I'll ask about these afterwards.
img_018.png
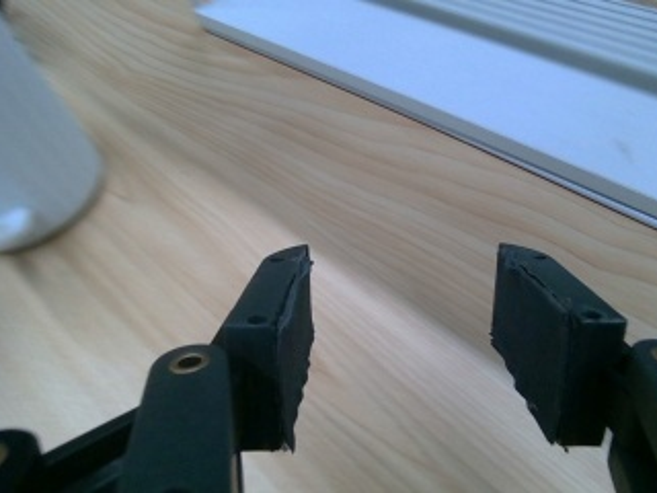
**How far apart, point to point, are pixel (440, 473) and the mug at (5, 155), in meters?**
Approx. 0.215 m.

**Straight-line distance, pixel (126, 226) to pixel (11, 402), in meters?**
Approx. 0.088 m.

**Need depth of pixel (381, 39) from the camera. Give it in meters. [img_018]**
Approx. 0.279 m.

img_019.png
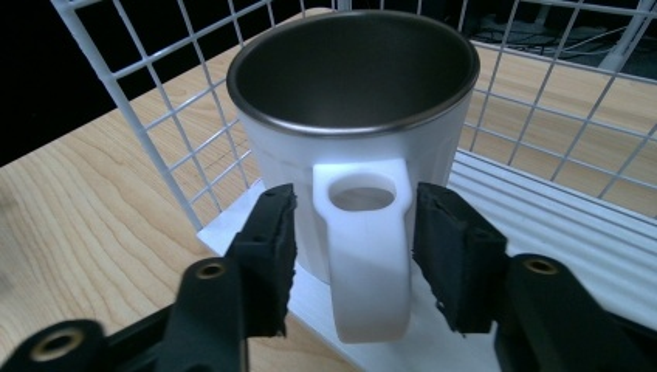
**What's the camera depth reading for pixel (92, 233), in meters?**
Approx. 0.226 m.

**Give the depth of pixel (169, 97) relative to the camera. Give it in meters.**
Approx. 0.336 m.

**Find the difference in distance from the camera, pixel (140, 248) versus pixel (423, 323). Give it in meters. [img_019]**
Approx. 0.056 m.

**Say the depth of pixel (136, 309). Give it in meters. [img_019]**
Approx. 0.186 m.

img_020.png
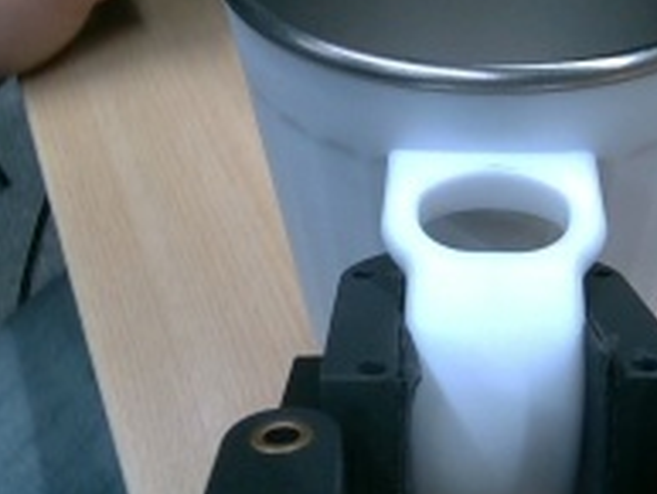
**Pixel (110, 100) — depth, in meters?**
Approx. 0.276 m.

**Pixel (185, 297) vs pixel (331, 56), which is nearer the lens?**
Pixel (331, 56).

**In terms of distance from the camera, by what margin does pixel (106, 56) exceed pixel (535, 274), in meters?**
Approx. 0.210 m.

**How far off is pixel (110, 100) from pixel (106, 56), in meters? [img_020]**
Approx. 0.026 m.

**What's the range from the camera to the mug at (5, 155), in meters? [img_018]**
Approx. 0.200 m.

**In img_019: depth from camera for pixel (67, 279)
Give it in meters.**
Approx. 0.203 m.

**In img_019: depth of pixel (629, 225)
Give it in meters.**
Approx. 0.184 m.

